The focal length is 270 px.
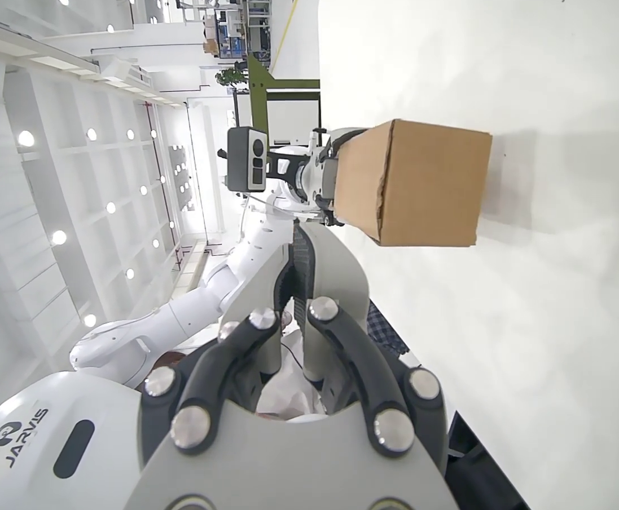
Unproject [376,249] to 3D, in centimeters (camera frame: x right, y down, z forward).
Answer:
(11.5, -1.1, 46.3)

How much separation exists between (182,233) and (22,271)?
3204 mm

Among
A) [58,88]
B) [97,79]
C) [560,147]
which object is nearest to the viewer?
[560,147]

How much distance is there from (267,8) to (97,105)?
322.1cm

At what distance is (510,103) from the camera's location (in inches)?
7.26

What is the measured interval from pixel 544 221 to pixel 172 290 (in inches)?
251.92

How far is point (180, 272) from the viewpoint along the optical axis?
19.216 feet

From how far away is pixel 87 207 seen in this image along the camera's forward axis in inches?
156.78

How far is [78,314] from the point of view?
3866 mm

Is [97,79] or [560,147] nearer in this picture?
[560,147]

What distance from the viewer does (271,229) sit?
0.470 m

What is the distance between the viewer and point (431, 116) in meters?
0.273

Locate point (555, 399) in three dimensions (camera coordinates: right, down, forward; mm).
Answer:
(178, 106, 185)

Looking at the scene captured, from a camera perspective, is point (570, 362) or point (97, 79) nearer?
point (570, 362)

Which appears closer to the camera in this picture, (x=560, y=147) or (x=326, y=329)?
(x=326, y=329)

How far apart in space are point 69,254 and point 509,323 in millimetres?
5139

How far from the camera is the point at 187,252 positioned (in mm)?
6080

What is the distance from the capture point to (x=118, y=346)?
48.9cm

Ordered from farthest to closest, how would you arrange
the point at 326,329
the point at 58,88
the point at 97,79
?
the point at 97,79 > the point at 58,88 > the point at 326,329

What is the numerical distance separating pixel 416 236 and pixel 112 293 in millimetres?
5356

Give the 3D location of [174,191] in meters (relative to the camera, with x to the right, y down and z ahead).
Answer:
(-3.030, -1.437, 5.882)

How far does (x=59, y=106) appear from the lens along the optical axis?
11.553 ft

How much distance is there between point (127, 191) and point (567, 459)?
6.057 meters
